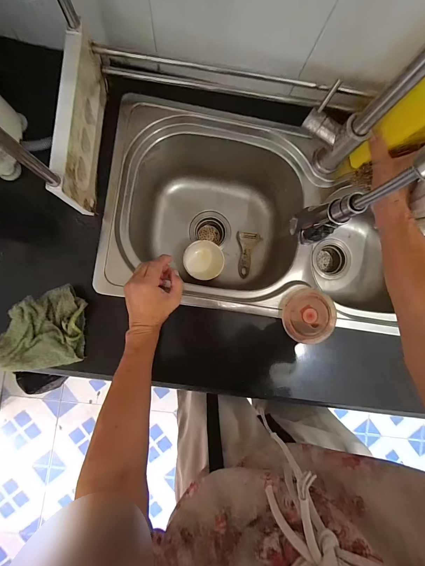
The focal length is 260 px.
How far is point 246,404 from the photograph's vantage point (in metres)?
0.51

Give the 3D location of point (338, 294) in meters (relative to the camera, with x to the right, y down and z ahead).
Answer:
(0.317, 0.030, 0.656)

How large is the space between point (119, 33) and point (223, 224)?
1.366 feet

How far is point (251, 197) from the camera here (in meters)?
0.69

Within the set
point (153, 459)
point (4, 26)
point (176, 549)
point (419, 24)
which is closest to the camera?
point (176, 549)

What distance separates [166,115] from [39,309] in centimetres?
41.9

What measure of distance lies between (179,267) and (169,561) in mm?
540

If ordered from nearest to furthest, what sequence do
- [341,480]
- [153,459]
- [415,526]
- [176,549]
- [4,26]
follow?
1. [415,526]
2. [176,549]
3. [341,480]
4. [4,26]
5. [153,459]

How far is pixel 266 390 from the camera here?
836 millimetres

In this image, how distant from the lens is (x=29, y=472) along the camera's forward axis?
1257 millimetres

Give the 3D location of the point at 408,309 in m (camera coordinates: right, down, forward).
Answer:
(0.264, 0.035, 0.350)

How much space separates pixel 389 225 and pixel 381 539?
1.243ft

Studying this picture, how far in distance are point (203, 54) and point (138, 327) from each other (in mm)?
512

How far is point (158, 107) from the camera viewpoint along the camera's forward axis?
0.50 m

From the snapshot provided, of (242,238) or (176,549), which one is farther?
(242,238)

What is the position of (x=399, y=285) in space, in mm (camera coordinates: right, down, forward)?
(265, 4, 370)

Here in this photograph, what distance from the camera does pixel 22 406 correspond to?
1.26 m

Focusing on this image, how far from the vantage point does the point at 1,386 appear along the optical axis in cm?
120.5

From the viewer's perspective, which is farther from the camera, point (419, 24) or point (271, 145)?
point (271, 145)

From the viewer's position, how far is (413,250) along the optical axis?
36.9 centimetres

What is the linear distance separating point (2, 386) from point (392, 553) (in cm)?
153.3

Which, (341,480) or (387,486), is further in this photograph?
(341,480)

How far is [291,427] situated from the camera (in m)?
0.50
